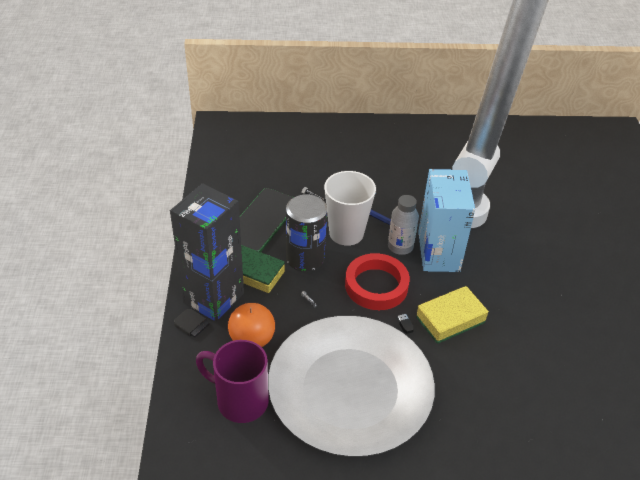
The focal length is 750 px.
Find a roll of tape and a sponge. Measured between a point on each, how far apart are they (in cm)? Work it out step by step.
Roll of tape: pixel (374, 298), depth: about 120.0 cm
Sponge: pixel (451, 314), depth: about 117.4 cm
Offset in the image plane: about 12.1 cm
Depth offset = 120.0 - 117.4 = 2.6 cm
Straight-line distance = sqrt(offset in the image plane^2 + depth offset^2) = sqrt(12.1^2 + 2.6^2) = 12.4 cm
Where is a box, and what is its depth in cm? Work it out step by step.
Position in the image: (208, 250)
Edge pixels: (176, 254), (240, 249)
Apparent size = sqrt((240 - 176)^2 + (254 - 249)^2) = 64 px
True size: about 9.7 cm
Distance = focal length * true size / apparent size = 750 * 9.7 / 64 = 113.7 cm
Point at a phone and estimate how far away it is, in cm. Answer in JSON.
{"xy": [263, 218], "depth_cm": 134.6}
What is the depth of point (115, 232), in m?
2.535
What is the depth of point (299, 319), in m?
1.196
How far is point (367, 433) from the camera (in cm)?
104.6
